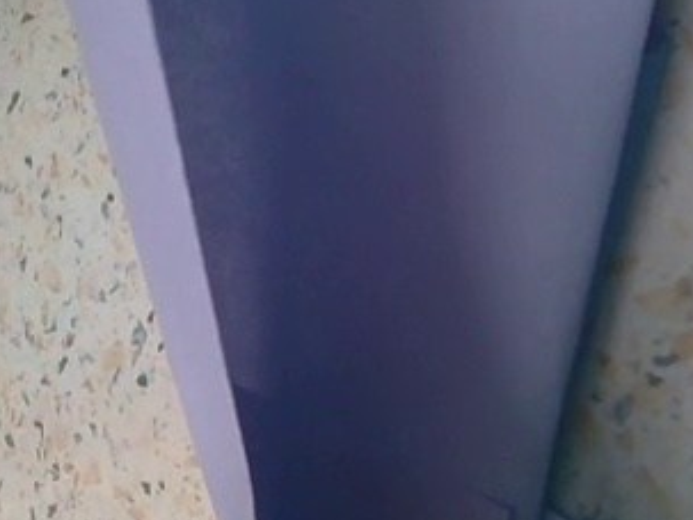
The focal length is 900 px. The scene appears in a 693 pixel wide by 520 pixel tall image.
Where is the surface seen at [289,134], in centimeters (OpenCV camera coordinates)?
(-0.6, -1.3, 9.4)

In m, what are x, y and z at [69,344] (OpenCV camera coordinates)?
(-0.042, 0.013, 0.132)

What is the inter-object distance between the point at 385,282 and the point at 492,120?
1.9cm

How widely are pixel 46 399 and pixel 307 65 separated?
71 millimetres

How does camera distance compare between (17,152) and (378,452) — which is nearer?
(378,452)

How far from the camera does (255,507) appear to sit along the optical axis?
95 millimetres

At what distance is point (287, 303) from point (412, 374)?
0.60 inches

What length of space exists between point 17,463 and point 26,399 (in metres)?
0.01

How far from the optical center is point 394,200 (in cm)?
9.0

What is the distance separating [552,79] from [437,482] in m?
0.04

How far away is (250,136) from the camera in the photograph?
3.74 inches

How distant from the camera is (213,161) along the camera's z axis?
9.5cm

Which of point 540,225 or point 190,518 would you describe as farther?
point 190,518

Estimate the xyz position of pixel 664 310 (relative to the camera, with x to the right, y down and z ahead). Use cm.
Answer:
(2.7, 0.4, 7.9)

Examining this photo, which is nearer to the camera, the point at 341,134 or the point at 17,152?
the point at 341,134

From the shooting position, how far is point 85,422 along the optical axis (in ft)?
0.42

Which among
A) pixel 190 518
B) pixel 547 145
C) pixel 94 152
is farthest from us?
pixel 94 152

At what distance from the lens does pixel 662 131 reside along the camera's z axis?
0.08m

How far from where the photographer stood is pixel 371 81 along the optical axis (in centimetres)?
9.1

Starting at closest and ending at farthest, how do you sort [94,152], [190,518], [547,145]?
[547,145] < [190,518] < [94,152]

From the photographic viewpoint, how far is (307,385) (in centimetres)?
9.3

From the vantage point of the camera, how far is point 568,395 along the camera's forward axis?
8.3 cm

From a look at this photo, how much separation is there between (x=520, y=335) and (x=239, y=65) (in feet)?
0.13
